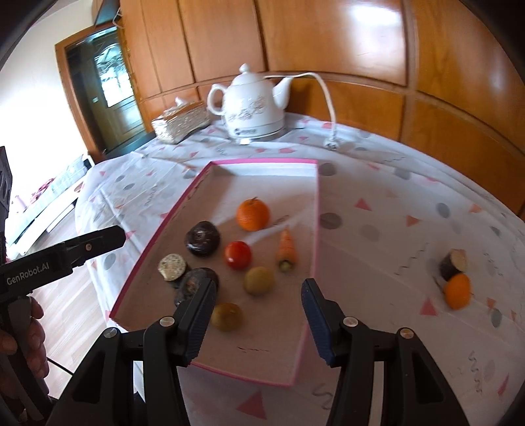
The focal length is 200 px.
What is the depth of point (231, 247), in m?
0.204
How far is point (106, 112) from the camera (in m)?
2.547
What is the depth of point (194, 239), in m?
0.221
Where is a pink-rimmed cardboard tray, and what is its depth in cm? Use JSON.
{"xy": [263, 351], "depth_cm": 14.9}
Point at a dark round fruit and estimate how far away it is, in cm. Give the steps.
Location: (203, 238)
Edge pixels: (190, 252), (215, 227)
Span in the image = sqrt((215 - 190)**2 + (252 - 227)**2) = 35 px
Actual span ~ 4.1 cm
Distance = focal length * actual span / span in the image = 200 * 4.1 / 35 = 23.4 cm
